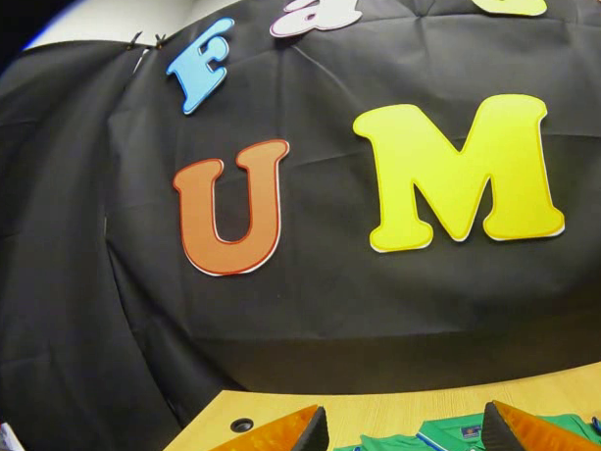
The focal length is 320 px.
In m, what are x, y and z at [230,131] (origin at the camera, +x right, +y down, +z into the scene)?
(-0.166, -0.233, 0.655)

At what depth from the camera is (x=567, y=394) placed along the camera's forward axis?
0.322 meters

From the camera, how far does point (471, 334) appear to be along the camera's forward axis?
448 millimetres

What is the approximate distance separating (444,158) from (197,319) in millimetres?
630

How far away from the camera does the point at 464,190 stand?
0.456m

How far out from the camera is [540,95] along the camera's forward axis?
1.321 ft

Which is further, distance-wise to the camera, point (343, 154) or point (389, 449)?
point (343, 154)

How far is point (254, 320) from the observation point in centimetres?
61.3

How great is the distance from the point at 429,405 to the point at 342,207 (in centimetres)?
45.2

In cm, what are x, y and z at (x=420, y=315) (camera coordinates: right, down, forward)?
(20.0, 17.3, 48.3)

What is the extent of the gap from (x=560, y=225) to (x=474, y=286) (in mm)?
196

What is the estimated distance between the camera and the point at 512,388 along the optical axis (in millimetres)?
413

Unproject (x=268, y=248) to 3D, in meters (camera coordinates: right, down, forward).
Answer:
(-0.063, 0.048, 0.603)

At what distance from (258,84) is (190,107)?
7.58 inches

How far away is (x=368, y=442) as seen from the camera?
0.375 m

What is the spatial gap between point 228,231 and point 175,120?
38.7 cm

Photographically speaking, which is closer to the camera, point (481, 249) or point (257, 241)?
point (481, 249)

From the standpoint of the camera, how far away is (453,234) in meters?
0.463

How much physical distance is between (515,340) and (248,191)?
605 millimetres

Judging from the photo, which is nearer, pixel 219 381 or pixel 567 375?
pixel 567 375

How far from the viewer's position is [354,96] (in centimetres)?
54.8
